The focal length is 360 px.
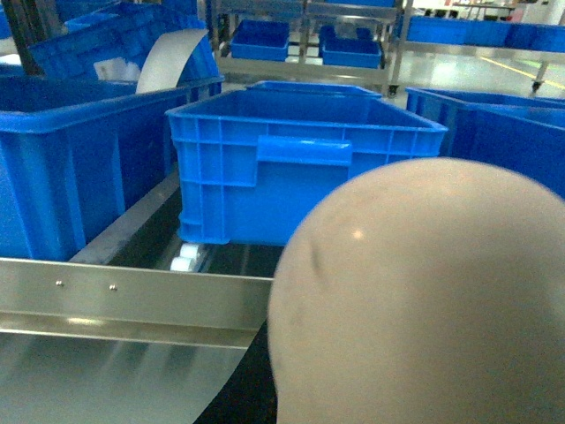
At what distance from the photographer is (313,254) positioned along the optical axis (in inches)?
3.01

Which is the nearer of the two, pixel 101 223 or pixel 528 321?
pixel 528 321

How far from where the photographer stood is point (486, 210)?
6.8 centimetres

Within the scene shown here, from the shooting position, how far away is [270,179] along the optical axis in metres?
0.42

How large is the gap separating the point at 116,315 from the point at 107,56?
0.67 metres

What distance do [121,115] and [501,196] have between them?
46.8 cm

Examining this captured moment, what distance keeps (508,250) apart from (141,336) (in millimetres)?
401

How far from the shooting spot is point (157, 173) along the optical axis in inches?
23.09

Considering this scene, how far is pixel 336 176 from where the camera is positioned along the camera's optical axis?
419mm

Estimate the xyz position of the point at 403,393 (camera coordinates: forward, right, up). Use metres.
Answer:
(0.060, 0.019, -0.029)

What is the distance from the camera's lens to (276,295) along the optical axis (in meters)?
0.09

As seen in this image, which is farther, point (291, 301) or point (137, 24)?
point (137, 24)

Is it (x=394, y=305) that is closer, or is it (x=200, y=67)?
(x=394, y=305)

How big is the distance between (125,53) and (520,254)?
932mm

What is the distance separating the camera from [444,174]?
7.7cm

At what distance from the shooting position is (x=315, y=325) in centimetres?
7.1

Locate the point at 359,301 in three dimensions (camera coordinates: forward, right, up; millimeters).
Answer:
(66, 13, -15)

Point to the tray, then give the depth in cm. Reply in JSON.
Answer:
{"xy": [353, 194], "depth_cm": 7.9}
